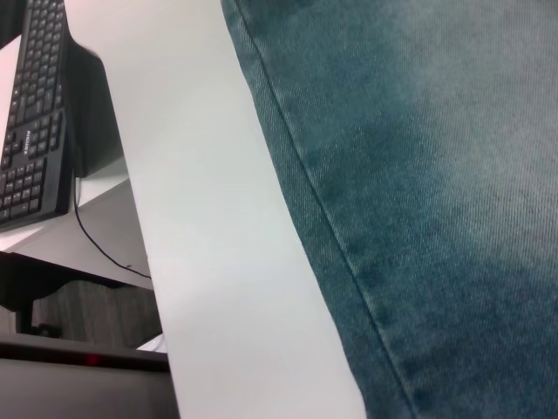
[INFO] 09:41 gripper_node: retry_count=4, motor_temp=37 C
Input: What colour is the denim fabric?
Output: Faded blue
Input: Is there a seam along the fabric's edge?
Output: Yes, a stitched seam runs along its edge.
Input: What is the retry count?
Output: 4 retries
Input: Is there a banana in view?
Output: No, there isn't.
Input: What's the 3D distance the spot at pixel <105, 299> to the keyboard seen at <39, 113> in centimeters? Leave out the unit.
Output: 91.4
